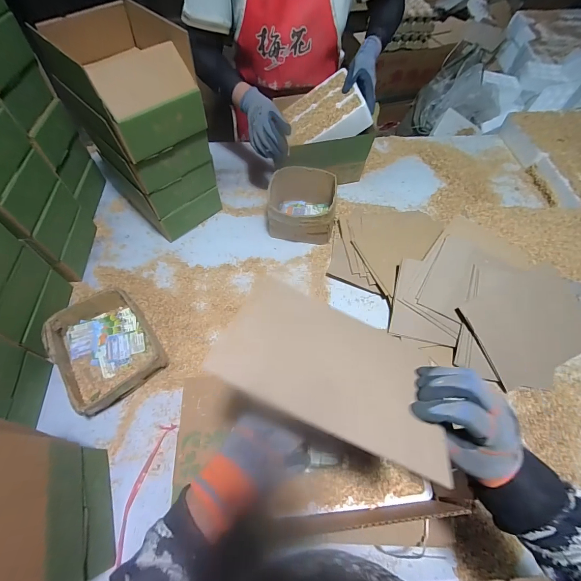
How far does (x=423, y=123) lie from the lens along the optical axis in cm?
181.7

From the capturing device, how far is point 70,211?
804mm

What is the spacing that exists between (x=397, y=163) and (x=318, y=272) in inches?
21.13

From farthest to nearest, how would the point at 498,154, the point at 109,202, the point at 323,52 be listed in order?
the point at 498,154
the point at 109,202
the point at 323,52

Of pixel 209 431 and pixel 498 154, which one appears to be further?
pixel 498 154

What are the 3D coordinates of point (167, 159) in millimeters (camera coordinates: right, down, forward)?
(-280, -299, 708)

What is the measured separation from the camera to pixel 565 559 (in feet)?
0.941

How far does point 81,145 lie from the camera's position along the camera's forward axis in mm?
910

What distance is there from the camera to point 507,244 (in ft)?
2.599

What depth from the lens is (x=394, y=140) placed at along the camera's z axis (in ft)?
3.704

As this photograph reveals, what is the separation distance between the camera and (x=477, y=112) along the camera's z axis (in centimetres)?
178.8

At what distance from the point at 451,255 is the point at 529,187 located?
1.881 feet

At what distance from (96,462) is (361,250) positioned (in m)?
0.741

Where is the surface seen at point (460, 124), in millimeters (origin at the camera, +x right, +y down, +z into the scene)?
(953, -933, 1742)

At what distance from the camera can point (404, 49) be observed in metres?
1.860

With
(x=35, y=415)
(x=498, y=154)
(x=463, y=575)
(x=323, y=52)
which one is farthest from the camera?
(x=498, y=154)

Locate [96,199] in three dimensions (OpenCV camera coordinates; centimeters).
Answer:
(-59.2, -27.7, 94.7)

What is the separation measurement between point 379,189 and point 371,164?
0.376ft

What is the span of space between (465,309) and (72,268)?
38.05 inches

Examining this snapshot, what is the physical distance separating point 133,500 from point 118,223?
717mm

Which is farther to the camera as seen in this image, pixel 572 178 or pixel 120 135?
pixel 572 178

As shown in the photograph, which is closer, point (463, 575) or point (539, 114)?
point (463, 575)

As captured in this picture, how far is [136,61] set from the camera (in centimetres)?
75.5
